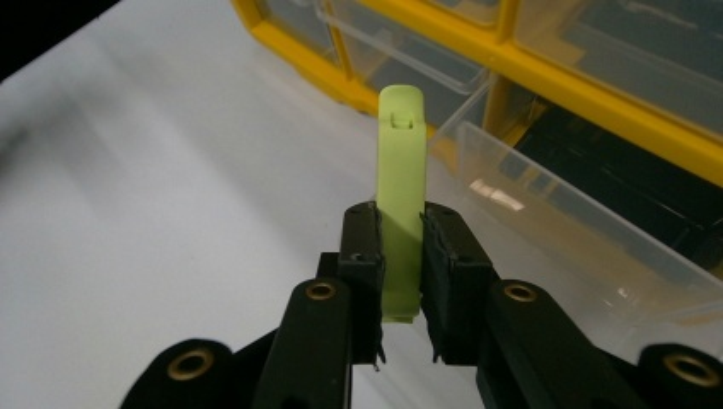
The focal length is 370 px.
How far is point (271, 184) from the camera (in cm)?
28.8
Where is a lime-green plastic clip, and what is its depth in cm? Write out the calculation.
Position in the image: (403, 126)
Edge pixels: (401, 86), (401, 321)
Size in the image = 321 - 86 = 235 px
True size: about 5.9 cm
Distance = focal length * true size / size in the image = 370 * 5.9 / 235 = 9.3 cm
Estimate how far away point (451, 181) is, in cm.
26.0
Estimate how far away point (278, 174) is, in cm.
29.1
